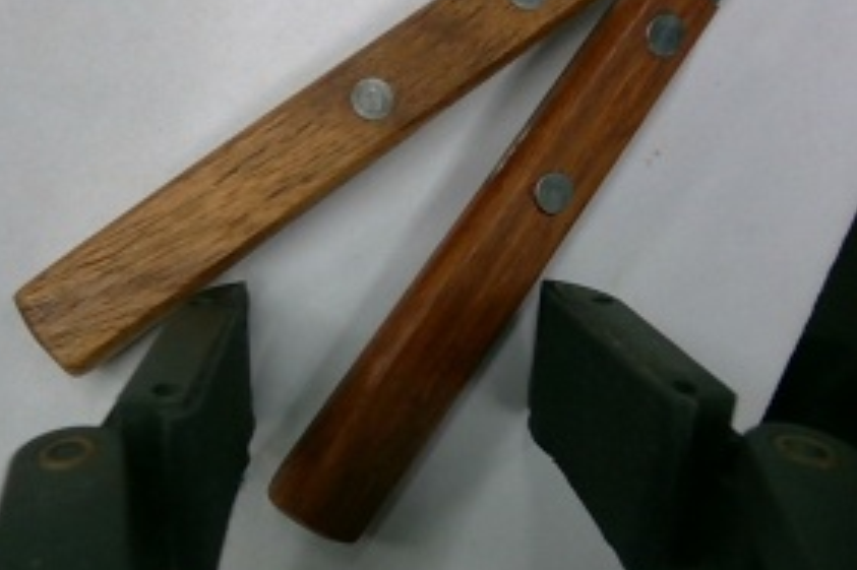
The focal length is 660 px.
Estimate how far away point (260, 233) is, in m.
0.10
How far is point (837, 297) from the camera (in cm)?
17.1
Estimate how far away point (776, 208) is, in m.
0.11
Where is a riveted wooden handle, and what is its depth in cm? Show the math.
Pixel: (358, 449)
Endpoints: (459, 222), (535, 277)
Size in pixels = sqrt((535 - 459)**2 + (277 - 222)**2) = 94 px
Actual size ~ 1.4 cm
Distance from the camera = focal length * actual size / size in pixels = 660 * 1.4 / 94 = 9.8 cm
